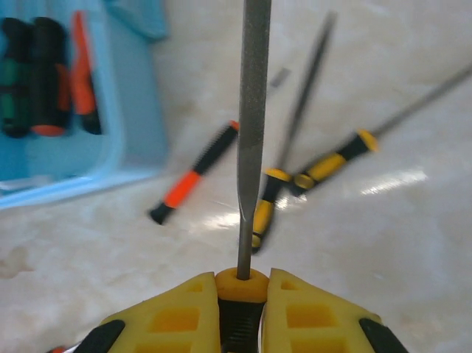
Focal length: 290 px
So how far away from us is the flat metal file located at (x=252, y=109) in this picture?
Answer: 86 mm
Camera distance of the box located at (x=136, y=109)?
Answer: 187 mm
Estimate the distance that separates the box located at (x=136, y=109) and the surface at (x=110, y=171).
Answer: 50 mm
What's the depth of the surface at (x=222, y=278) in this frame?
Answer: 88 mm
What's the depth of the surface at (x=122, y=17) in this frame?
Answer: 188 mm
